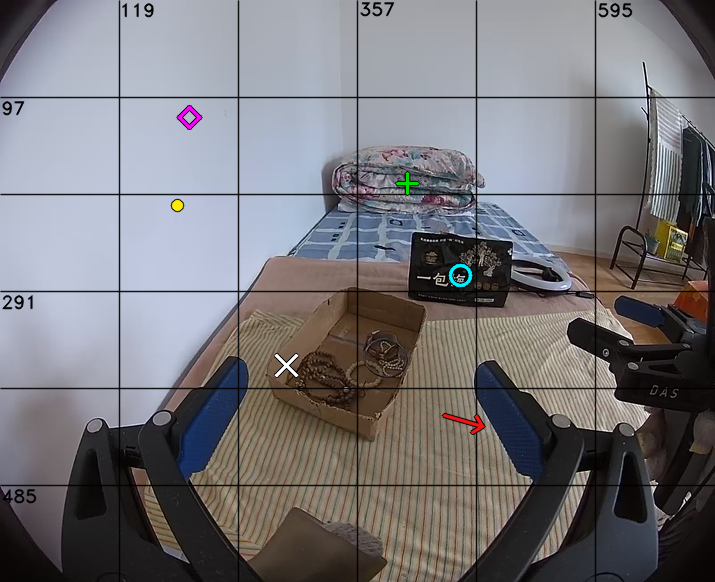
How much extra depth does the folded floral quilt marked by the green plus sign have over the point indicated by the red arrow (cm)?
93.5
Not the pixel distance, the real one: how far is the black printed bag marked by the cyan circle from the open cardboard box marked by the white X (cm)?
41.1
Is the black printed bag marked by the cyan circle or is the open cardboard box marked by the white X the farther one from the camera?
black printed bag
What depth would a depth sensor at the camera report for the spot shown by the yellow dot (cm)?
38.8
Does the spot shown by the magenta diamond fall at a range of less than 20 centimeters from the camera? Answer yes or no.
No
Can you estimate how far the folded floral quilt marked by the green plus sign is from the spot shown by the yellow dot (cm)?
108.5
